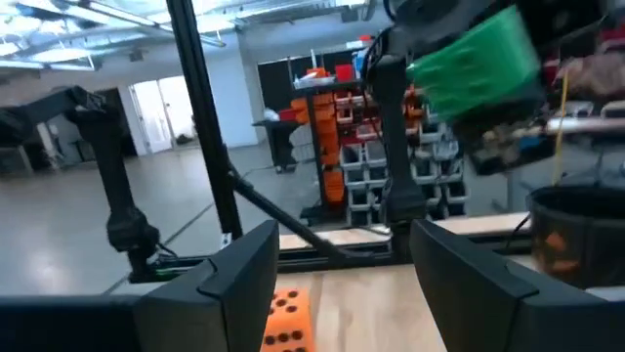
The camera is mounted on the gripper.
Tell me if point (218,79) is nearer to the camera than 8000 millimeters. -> Yep.
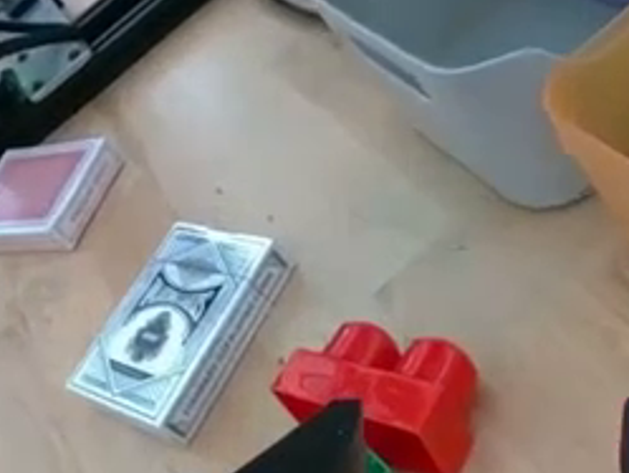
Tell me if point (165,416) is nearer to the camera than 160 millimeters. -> Nope.
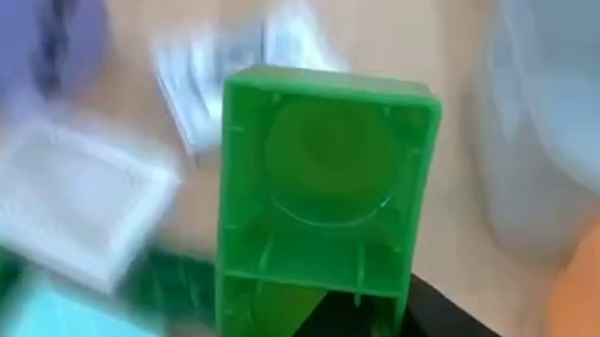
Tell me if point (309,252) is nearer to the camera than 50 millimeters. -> Nope.
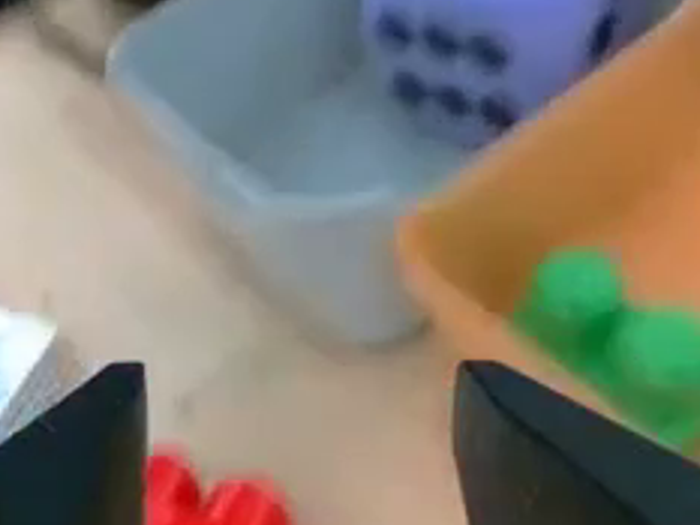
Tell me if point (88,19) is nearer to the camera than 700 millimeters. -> Yep.
